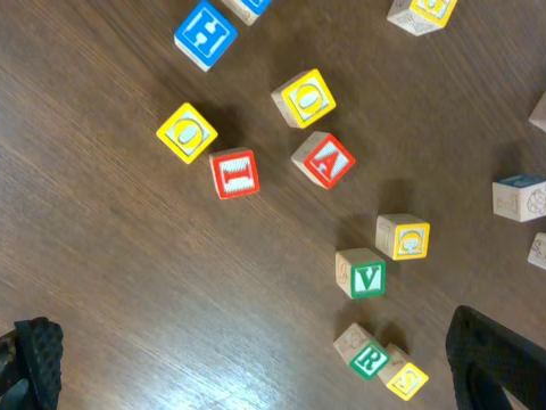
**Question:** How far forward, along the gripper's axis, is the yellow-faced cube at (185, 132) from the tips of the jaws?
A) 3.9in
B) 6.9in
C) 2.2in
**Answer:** B

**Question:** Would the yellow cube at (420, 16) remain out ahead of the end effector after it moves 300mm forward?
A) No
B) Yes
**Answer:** A

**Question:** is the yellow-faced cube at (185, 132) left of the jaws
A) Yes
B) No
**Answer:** A

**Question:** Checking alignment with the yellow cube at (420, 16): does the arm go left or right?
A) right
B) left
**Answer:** A

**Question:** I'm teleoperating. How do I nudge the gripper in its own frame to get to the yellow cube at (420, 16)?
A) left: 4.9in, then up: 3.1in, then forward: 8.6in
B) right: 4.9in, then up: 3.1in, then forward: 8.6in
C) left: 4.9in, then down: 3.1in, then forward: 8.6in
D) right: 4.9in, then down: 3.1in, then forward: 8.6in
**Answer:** B

